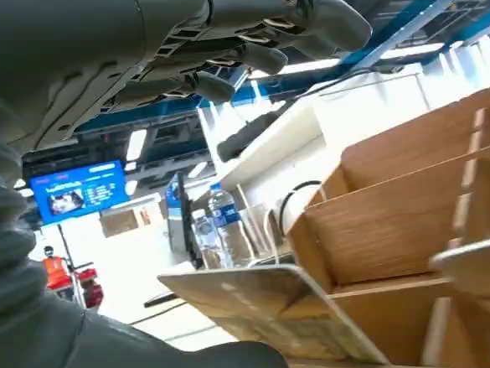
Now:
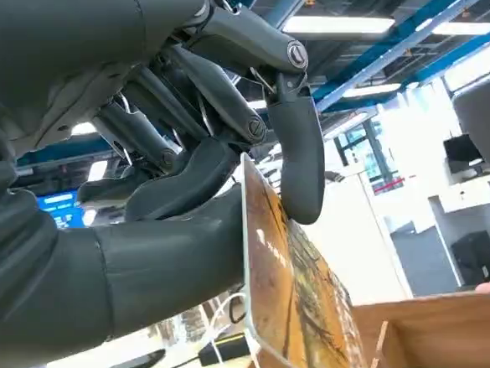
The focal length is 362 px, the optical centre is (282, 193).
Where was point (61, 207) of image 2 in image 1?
[105, 176]
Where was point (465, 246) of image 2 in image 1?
out of view
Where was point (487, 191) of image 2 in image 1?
out of view
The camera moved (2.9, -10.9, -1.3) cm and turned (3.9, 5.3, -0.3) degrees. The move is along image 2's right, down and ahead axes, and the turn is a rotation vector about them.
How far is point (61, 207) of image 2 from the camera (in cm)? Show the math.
Match in image 1: (105, 176)
Lens distortion: small
Corrected for the turn = (105, 176) rotated by (-3.9, -5.3, 0.3) degrees = (62, 199)
Disparity in y = 199 - 207 = -8 px, too small to triangulate
Depth by eye ≈ 484.9 cm
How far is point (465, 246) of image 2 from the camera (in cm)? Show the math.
Match in image 1: out of view, so can't triangulate
Depth by eye ≈ 236.4 cm
